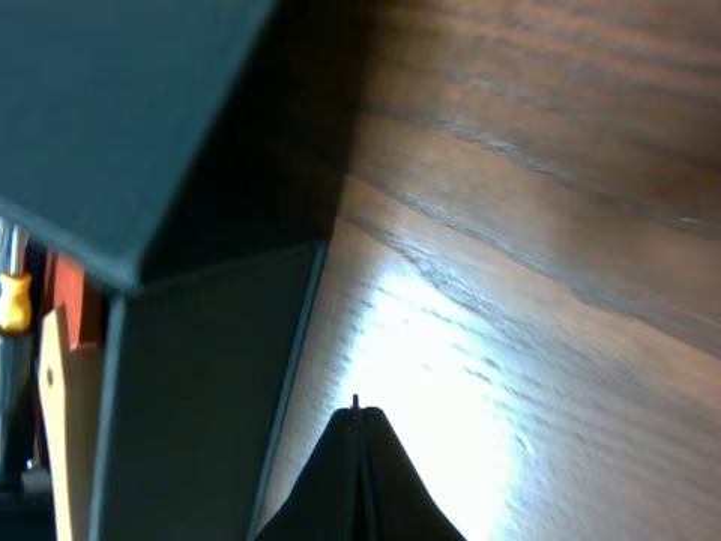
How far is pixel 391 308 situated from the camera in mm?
162

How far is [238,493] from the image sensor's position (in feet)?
0.615

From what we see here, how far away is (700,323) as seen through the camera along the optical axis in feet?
0.405

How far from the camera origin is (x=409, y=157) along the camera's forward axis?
149 millimetres

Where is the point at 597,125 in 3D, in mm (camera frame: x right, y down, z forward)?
(61, -37, 125)

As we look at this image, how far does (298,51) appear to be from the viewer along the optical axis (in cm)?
15.9

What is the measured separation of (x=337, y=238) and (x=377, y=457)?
103 mm

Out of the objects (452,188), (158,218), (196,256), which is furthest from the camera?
(452,188)

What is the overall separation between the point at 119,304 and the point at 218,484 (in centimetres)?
9.6

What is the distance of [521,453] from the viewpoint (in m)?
0.152

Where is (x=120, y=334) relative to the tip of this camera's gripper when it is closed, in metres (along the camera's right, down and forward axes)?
(-0.050, -0.021, 0.009)

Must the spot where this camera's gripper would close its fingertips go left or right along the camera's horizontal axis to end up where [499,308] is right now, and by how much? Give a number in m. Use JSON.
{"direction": "right", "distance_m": 0.043}

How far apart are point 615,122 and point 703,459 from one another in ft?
0.301

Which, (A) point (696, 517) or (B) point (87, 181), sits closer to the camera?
(B) point (87, 181)

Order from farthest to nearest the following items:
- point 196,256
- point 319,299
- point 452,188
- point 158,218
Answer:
1. point 319,299
2. point 452,188
3. point 196,256
4. point 158,218

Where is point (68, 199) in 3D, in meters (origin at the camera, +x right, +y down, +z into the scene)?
(-0.064, -0.016, 0.105)

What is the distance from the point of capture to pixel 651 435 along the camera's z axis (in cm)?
13.4

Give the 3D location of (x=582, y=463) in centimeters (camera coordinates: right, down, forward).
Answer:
(6.6, 5.7, 14.4)

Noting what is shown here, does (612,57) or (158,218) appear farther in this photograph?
(612,57)

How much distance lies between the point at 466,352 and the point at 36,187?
124mm

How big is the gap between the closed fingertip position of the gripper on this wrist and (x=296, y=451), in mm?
109

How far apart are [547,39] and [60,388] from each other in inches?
8.18

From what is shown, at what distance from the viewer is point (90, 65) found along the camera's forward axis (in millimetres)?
113

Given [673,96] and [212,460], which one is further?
[212,460]

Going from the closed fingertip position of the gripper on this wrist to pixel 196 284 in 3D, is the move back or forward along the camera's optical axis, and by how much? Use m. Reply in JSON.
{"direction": "forward", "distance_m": 0.023}

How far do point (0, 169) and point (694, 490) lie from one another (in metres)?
0.196

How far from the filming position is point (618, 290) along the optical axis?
0.428 ft
